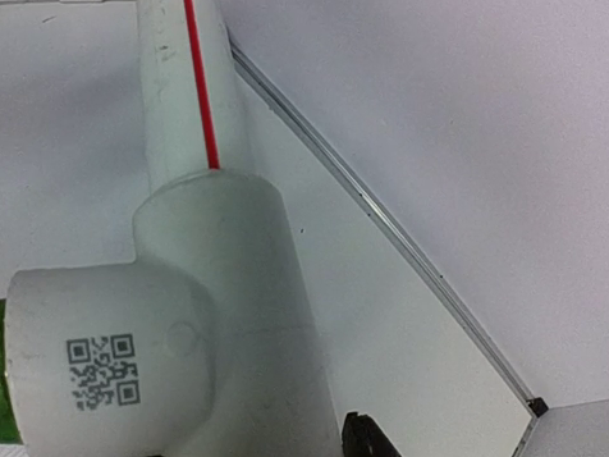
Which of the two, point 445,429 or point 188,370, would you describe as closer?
point 188,370

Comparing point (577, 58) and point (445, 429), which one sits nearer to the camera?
point (577, 58)

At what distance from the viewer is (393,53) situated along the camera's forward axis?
1.627 feet

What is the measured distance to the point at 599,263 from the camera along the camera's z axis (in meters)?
0.45

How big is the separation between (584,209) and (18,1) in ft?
2.70

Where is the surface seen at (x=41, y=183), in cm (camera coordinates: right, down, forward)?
(-29.7, -5.0, 43.7)

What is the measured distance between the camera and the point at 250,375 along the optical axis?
0.230 ft

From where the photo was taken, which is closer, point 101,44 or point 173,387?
point 173,387

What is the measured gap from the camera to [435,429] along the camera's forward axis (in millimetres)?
523

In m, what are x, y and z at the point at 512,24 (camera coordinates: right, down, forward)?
(0.216, -0.203, 0.384)

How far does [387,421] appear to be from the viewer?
1.639 ft

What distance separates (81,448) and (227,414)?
2.5 centimetres

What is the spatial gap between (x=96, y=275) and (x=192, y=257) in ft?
0.06

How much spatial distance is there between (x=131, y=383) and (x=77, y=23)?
0.65 meters

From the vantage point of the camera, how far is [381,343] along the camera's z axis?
1.768 feet

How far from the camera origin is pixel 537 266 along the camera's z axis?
0.52 metres

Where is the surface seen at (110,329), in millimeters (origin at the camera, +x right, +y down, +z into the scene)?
(-29, 16, 62)

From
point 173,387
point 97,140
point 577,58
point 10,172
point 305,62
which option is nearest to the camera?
point 173,387

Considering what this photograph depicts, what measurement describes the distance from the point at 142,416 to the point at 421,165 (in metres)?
0.55

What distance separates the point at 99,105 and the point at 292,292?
52.4cm

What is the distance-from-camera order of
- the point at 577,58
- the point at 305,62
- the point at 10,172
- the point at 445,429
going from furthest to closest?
the point at 305,62, the point at 445,429, the point at 10,172, the point at 577,58

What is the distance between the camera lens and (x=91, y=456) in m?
0.06

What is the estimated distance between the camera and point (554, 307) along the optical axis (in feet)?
1.74
